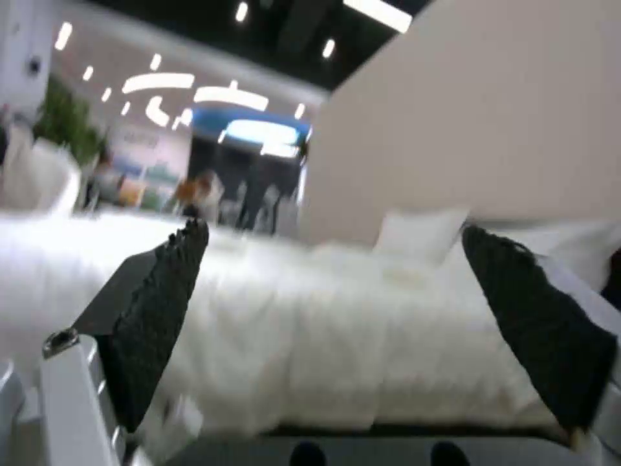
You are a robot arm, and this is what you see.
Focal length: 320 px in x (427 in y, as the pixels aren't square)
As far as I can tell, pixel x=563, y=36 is 1.43 m from the camera.
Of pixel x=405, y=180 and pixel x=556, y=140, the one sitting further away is pixel x=405, y=180.
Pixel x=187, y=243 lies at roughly 0.10 m from the camera.
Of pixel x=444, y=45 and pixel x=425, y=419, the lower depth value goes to pixel x=425, y=419.
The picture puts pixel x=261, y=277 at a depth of 0.73 m.
